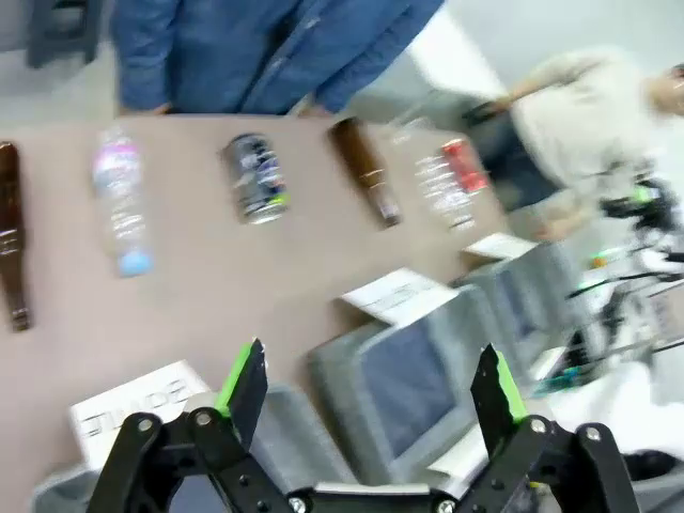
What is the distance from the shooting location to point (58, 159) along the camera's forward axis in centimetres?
35.4

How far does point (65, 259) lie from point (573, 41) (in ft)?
11.473

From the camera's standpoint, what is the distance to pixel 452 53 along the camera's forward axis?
4.122ft

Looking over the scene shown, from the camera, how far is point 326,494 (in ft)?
0.251

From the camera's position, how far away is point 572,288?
166.1 cm

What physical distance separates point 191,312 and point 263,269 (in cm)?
11.1

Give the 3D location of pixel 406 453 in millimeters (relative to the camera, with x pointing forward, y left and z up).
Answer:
(499, -91, -271)

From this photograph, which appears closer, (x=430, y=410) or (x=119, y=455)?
(x=119, y=455)

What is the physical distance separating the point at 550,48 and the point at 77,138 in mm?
3387

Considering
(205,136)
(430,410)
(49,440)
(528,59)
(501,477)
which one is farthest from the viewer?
(528,59)

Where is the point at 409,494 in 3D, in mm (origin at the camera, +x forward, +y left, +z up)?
(76, -15, -53)

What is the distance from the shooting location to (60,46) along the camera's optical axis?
105.9cm

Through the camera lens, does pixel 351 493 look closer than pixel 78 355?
Yes

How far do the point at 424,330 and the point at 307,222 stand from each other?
0.257 meters

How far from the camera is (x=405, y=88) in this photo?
255.7 cm

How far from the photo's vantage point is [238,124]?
1.748 feet

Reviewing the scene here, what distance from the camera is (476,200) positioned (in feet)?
2.900

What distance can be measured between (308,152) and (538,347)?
629mm

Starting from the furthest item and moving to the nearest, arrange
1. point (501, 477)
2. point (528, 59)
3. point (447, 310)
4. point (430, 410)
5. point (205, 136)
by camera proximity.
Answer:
point (528, 59) → point (447, 310) → point (430, 410) → point (205, 136) → point (501, 477)

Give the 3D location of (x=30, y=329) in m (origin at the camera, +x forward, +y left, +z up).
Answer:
(0.292, 0.310, -0.067)

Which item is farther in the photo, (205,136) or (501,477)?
(205,136)

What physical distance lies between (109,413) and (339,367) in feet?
0.799

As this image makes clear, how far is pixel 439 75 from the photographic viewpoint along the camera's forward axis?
1.088 metres
